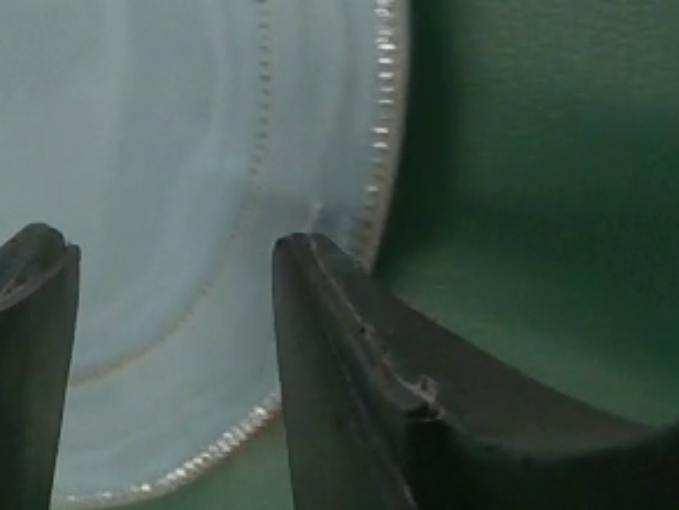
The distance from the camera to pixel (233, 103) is 19 cm.
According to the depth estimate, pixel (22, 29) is 20 cm from the camera.
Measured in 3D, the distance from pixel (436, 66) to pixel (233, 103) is 4 cm.
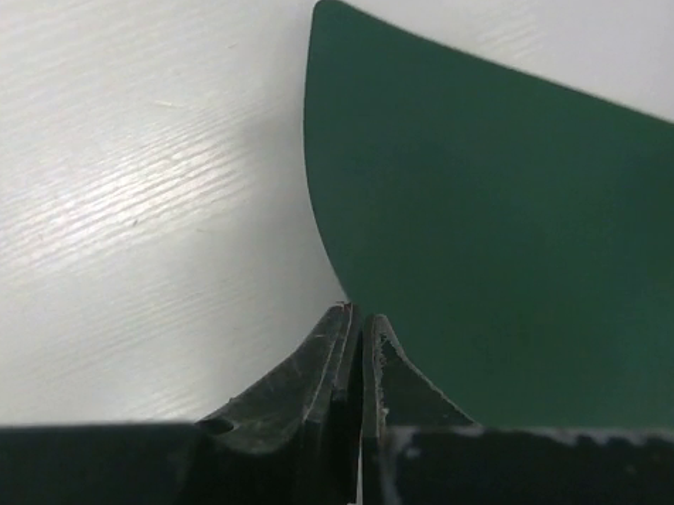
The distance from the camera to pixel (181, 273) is 28 cm.
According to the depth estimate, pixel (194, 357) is 29 cm from the camera.
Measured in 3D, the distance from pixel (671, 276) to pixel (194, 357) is 27 cm.
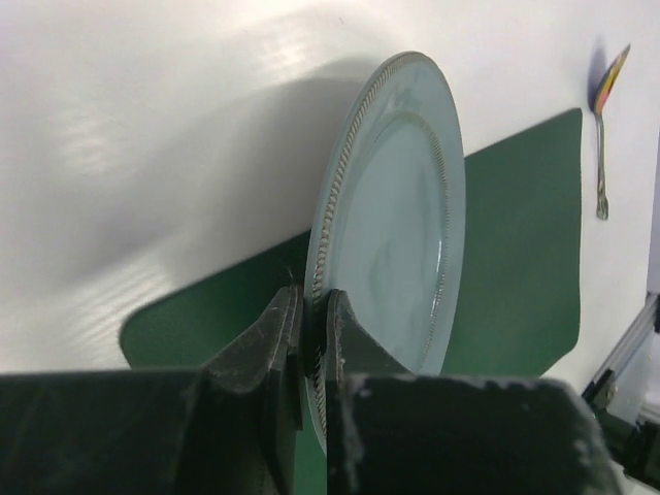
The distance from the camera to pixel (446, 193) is 25 cm.
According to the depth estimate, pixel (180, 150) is 18 cm from the camera.
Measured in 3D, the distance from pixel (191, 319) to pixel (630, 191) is 58 cm.
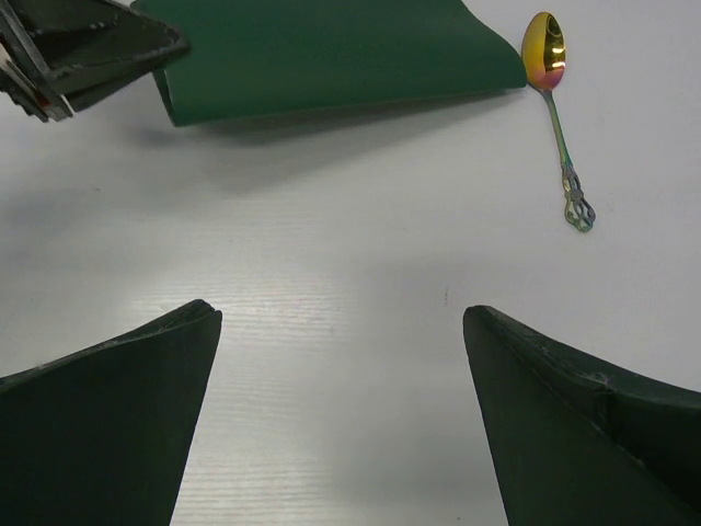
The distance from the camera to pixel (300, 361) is 33 cm.
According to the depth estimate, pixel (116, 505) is 9 cm from the camera.
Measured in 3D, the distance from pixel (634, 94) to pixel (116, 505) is 49 cm.
